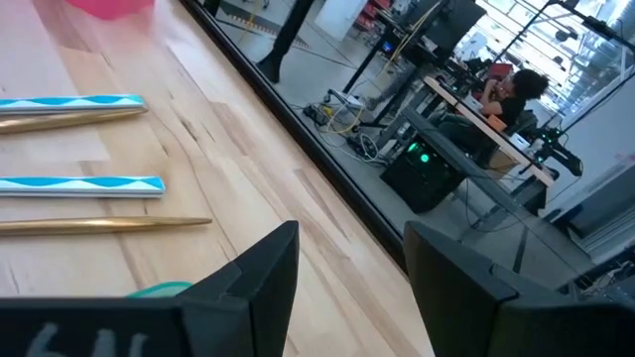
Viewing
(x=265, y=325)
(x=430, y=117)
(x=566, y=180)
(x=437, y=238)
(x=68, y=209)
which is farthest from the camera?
(x=566, y=180)

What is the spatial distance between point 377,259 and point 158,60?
34.8cm

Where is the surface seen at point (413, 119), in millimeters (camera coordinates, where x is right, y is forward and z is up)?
(778, 2701, 520)

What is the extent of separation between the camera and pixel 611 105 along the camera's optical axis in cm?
325.3

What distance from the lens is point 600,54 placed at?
3.026 m

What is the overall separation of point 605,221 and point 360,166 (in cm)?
288.6

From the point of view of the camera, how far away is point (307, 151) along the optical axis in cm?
42.8

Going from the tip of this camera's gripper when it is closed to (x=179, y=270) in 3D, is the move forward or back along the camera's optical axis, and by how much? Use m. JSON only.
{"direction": "forward", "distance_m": 0.097}

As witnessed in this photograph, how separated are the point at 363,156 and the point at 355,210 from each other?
2534 mm

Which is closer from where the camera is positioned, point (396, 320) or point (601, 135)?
point (396, 320)

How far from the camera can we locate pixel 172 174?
265 mm

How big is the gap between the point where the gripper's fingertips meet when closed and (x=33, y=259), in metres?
0.169

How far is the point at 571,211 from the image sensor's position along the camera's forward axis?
3.547 meters

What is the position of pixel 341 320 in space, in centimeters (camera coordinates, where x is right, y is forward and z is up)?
(1.6, 25.7, -11.3)

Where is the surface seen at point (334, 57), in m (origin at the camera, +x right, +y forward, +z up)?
(0.189, 4.466, 1.738)

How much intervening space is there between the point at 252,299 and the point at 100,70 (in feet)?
1.128

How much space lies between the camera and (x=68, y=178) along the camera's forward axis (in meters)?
0.198

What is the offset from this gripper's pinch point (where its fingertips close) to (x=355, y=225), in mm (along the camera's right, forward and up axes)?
(30, 265, -34)

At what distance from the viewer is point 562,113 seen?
10.508 ft

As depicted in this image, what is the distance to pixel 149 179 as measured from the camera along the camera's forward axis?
9.05 inches

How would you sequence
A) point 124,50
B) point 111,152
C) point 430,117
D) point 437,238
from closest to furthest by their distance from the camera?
point 437,238, point 111,152, point 124,50, point 430,117

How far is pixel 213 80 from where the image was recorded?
1.407 ft

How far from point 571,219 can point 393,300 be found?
4256mm

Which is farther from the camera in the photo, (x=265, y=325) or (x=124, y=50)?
(x=124, y=50)

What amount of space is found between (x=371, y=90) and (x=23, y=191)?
11.626 ft

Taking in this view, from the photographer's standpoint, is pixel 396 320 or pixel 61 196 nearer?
pixel 61 196

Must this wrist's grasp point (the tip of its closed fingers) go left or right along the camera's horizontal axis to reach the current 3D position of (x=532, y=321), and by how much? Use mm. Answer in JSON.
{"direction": "right", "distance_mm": 22}
